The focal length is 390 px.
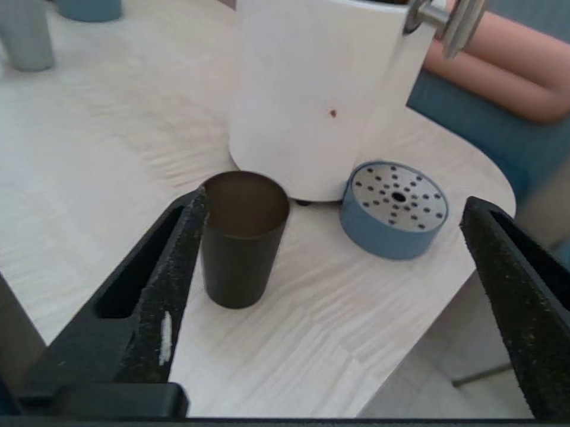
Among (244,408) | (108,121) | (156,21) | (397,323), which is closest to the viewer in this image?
(244,408)

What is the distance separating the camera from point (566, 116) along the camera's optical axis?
3.695 feet

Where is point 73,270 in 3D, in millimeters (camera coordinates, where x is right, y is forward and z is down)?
(-211, 389, 57)

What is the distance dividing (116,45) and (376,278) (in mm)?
672

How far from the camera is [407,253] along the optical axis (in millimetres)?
450

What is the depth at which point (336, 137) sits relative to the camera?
418 mm

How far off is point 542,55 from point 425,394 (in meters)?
1.046

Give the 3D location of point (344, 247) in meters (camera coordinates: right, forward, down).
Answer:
(0.072, 0.464, 0.040)

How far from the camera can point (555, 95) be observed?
1087 mm

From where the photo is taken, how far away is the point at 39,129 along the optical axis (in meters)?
0.546

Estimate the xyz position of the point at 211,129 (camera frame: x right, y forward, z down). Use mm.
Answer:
(-112, 598, -130)

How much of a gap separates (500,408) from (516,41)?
109.6cm

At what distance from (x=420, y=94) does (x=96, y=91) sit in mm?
1080

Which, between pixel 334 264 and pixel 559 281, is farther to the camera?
pixel 334 264

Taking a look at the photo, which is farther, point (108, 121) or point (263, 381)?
point (108, 121)

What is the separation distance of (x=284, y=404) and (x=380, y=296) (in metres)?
0.157

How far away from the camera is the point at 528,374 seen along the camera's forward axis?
0.094 metres

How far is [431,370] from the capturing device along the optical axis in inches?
47.05

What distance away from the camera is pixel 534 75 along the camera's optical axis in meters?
1.086

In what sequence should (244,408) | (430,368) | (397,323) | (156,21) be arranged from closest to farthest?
(244,408)
(397,323)
(156,21)
(430,368)

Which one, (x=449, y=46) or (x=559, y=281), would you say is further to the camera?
(x=449, y=46)

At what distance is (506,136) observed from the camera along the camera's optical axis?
1262 millimetres

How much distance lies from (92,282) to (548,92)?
4.172 feet
